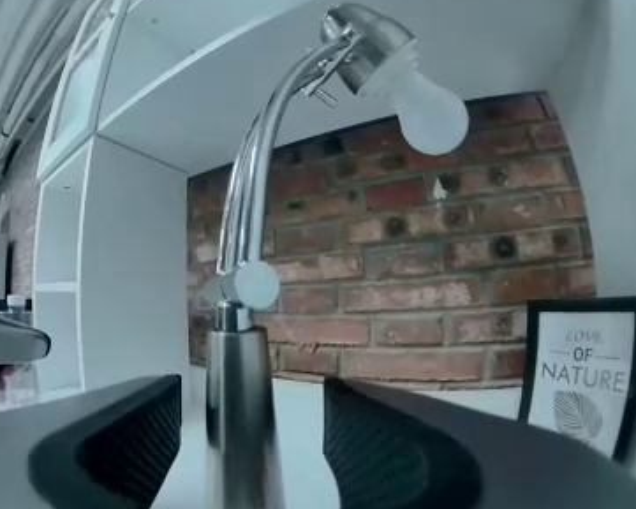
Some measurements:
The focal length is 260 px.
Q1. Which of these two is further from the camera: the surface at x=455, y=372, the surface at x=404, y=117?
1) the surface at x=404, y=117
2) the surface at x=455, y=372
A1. 2

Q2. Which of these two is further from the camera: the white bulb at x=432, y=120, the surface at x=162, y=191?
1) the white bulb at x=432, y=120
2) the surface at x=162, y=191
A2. 2

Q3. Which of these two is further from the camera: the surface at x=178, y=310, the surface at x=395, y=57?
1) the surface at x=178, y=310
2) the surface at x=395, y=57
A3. 1

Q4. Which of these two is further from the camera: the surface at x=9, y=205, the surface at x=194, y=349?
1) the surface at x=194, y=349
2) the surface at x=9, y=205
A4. 2

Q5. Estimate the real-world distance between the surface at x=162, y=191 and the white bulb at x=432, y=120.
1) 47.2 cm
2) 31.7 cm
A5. 1

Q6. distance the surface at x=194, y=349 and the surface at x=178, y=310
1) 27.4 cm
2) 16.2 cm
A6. 2

